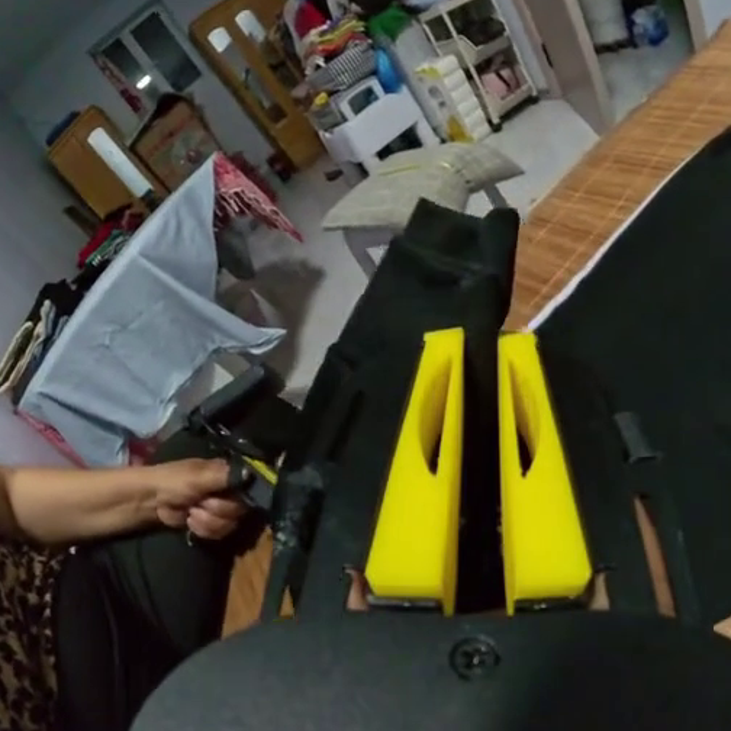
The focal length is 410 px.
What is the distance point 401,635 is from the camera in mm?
49

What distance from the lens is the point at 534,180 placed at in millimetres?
1884

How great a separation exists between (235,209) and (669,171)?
1585 mm

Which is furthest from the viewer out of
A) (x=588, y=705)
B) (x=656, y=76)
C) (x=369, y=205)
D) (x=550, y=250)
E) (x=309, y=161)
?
(x=309, y=161)

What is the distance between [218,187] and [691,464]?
1769mm

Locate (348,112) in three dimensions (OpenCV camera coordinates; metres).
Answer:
(-0.205, -1.717, 2.506)

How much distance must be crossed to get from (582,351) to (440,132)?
2895 mm

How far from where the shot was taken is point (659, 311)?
333mm

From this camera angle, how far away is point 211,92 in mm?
4214

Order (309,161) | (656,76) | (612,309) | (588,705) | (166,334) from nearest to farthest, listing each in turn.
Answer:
1. (588,705)
2. (612,309)
3. (166,334)
4. (656,76)
5. (309,161)

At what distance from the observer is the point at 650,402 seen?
303 millimetres

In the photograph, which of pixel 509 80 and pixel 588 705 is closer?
pixel 588 705

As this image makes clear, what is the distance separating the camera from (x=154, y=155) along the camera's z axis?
3.863 metres

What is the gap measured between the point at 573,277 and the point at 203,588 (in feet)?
2.177

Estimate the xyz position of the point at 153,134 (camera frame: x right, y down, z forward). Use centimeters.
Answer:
(-243.3, -235.0, 374.9)

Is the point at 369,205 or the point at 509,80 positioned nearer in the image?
the point at 369,205

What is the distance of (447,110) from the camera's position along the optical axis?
244.6cm

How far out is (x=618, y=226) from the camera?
1.491 ft

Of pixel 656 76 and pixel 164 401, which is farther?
pixel 656 76

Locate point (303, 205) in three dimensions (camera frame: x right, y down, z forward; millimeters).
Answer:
(-656, -1532, 3823)

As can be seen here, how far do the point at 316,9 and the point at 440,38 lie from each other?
3.989 feet

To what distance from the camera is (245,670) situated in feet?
0.161

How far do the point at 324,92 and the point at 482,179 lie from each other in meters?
2.184
